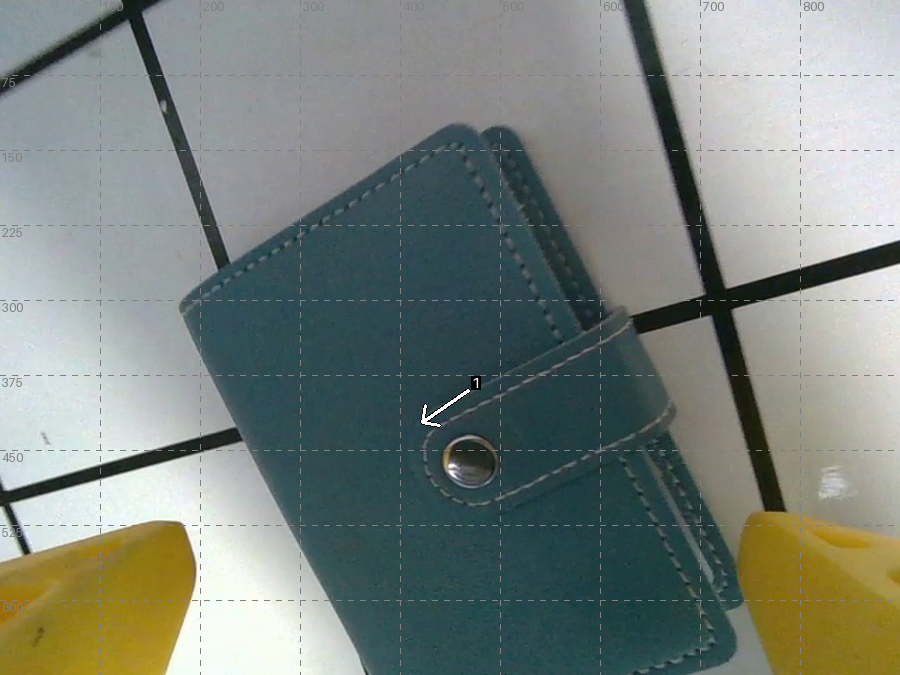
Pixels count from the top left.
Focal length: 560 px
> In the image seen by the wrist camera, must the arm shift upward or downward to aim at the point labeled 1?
Needs to go up.
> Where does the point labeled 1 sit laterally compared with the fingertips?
It's 0.7 centimeters to the left.
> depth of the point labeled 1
It's 10.3 centimeters away.
